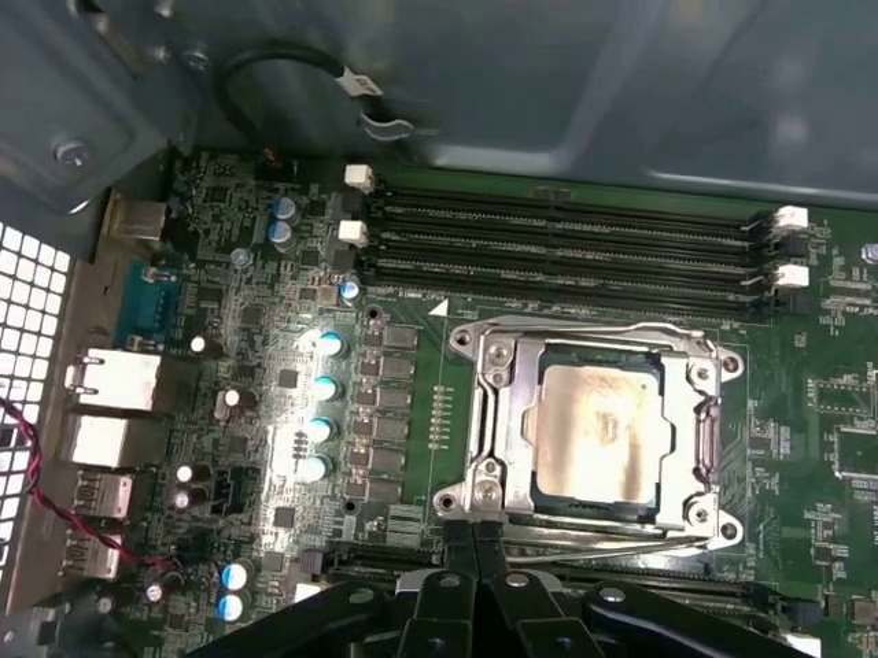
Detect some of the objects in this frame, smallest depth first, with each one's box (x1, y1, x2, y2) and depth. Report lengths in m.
blue silver capacitor: [217, 592, 246, 622]; 0.168 m
blue silver capacitor: [221, 559, 255, 592]; 0.169 m
black cable: [214, 41, 392, 162]; 0.173 m
black RAM slot: [324, 557, 757, 616]; 0.174 m
black RAM slot: [328, 540, 432, 570]; 0.175 m
blue silver capacitor: [305, 417, 336, 444]; 0.177 m
blue silver capacitor: [311, 376, 343, 402]; 0.179 m
blue silver capacitor: [316, 330, 347, 358]; 0.181 m
blue silver capacitor: [339, 280, 362, 306]; 0.184 m
green motherboard: [118, 152, 878, 657]; 0.186 m
blue silver capacitor: [268, 221, 295, 252]; 0.187 m
blue silver capacitor: [272, 196, 299, 225]; 0.190 m
black RAM slot: [362, 262, 766, 319]; 0.191 m
black RAM slot: [379, 240, 766, 295]; 0.192 m
black RAM slot: [379, 217, 753, 267]; 0.193 m
black RAM slot: [377, 255, 760, 306]; 0.193 m
black RAM slot: [384, 188, 752, 240]; 0.194 m

